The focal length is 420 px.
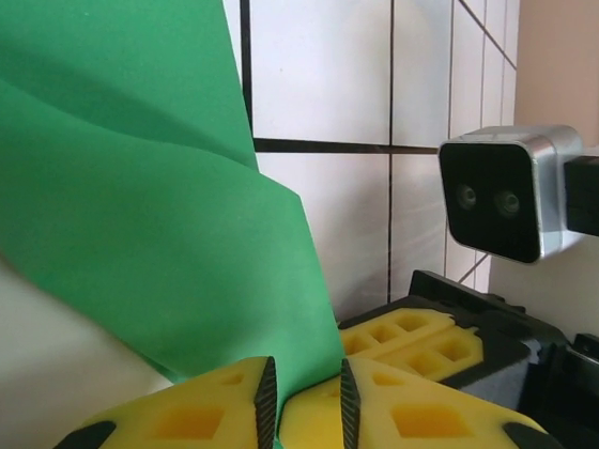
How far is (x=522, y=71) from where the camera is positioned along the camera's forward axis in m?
0.55

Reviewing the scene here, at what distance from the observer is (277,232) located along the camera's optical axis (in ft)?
0.34

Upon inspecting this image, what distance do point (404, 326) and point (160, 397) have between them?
97 mm

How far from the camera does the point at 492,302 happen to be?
0.16 m

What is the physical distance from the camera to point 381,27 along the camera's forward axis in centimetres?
17.8

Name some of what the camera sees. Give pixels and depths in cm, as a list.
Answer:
- sheet (123, 177): 7.9 cm

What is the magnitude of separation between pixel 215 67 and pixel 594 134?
1.925 ft

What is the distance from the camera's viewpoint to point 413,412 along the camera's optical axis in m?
0.07

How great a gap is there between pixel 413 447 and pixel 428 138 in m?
0.21

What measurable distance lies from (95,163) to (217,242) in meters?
0.03

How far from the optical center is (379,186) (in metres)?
0.19

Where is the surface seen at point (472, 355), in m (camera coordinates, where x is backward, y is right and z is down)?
(-0.122, 0.050, 0.038)

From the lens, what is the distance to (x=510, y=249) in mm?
142

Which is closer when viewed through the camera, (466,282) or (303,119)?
(303,119)

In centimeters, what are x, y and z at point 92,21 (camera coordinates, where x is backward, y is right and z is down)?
(-7.4, -3.6, -3.6)

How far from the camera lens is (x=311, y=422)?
0.11 metres

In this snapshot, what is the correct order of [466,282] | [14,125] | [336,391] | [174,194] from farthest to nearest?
[466,282], [336,391], [174,194], [14,125]

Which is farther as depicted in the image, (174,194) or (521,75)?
(521,75)
